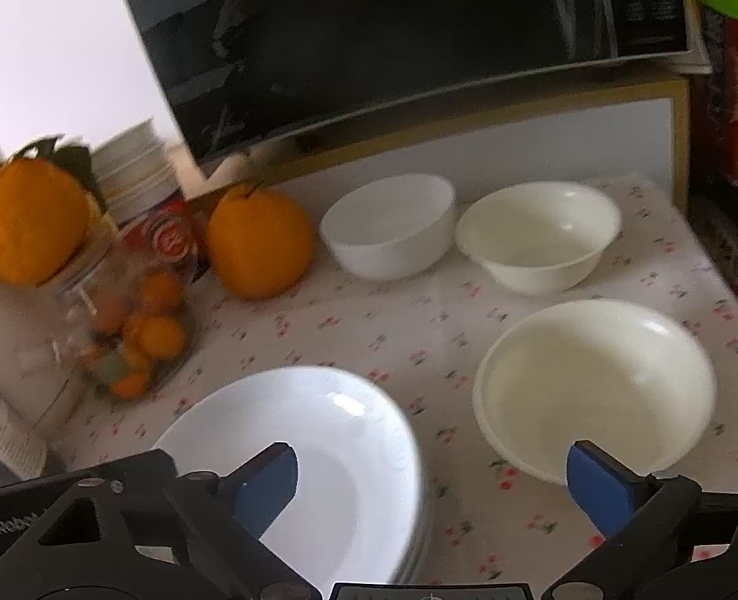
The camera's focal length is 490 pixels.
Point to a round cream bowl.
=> <596, 383>
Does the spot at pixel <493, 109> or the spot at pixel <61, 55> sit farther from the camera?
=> the spot at pixel <61, 55>
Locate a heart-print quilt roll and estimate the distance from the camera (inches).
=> This photo doesn't show any heart-print quilt roll.
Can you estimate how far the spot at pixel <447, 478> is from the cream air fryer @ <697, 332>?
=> The camera can't see the cream air fryer from here.
